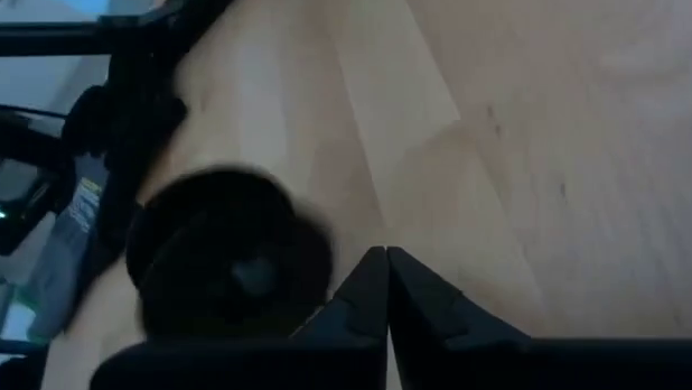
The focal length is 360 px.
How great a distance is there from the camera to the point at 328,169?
17.1cm

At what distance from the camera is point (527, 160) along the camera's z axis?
0.114 meters

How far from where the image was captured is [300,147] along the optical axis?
19.0 centimetres

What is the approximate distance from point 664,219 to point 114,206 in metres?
0.339

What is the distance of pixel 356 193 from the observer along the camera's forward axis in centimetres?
15.6

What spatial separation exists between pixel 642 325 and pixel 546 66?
8.2 centimetres

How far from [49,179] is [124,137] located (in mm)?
247

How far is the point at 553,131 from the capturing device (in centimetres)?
11.1

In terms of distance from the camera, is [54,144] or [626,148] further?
[54,144]

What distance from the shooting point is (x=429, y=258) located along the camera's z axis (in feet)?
0.411

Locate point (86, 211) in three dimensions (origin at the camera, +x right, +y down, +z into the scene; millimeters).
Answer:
(-224, 14, 315)

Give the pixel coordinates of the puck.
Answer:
(233, 269)

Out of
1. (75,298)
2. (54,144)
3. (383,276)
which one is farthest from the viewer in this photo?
(54,144)

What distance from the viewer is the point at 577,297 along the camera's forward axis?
0.095 metres

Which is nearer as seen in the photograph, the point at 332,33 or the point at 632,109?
the point at 632,109

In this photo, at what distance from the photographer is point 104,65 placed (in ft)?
1.148

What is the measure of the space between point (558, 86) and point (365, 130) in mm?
77

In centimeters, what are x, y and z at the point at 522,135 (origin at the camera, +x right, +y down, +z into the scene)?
(5.8, -2.0, 11.7)
